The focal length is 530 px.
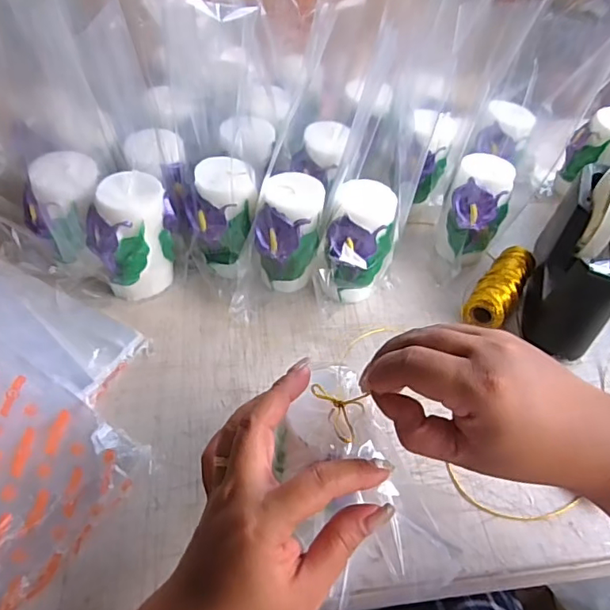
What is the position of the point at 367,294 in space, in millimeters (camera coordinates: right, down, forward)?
(62, -11, 520)

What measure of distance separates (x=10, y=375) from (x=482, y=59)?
20.16 inches

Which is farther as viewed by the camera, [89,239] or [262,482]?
[89,239]

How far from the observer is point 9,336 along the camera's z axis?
421 mm

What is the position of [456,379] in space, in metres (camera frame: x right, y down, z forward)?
(0.069, 0.034, 0.238)

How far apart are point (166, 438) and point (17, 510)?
0.107 meters

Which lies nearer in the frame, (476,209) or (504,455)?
(504,455)

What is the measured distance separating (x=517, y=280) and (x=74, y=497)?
1.380 ft

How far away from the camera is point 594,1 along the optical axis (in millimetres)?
460

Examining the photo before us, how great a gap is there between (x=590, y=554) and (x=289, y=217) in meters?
0.338

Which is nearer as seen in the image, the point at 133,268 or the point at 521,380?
the point at 521,380

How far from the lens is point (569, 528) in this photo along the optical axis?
0.382 meters

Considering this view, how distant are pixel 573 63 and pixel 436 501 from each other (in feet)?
1.385

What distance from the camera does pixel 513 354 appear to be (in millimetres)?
242

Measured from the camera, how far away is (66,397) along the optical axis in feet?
1.280

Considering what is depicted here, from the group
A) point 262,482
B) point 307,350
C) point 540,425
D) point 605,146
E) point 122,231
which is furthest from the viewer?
point 605,146

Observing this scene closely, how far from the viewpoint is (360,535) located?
0.266 metres

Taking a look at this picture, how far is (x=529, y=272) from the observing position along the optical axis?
52.8 cm

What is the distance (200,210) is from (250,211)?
0.043 metres

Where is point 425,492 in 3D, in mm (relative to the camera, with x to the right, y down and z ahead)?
(90, 139, 390)

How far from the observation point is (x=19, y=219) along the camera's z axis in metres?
0.464

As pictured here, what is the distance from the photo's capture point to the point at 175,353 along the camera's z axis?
456 mm

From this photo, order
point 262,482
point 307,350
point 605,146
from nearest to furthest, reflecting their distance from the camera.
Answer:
point 262,482 → point 307,350 → point 605,146
